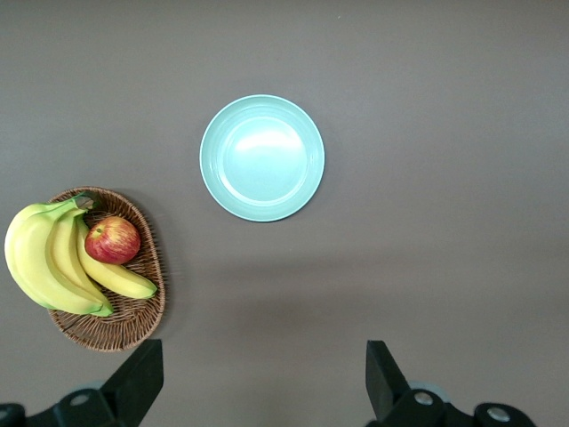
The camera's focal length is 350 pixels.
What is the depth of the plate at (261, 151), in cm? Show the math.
Physical span ≈ 19.8 cm
Edge pixels: (262, 94), (262, 221)
Span in the image = 221 - 94 = 127 px
Depth = focal length · physical span / span in the image = 350 · 19.8 / 127 = 54.6 cm
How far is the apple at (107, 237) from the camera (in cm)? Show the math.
Physical span ≈ 7.4 cm
Edge pixels: (91, 229), (136, 252)
Span in the image = √((136 - 91)² + (252 - 229)²) = 51 px
Depth = focal length · physical span / span in the image = 350 · 7.4 / 51 = 50.8 cm
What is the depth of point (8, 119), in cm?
57.1
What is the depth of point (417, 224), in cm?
56.8
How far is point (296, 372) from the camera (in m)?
0.600
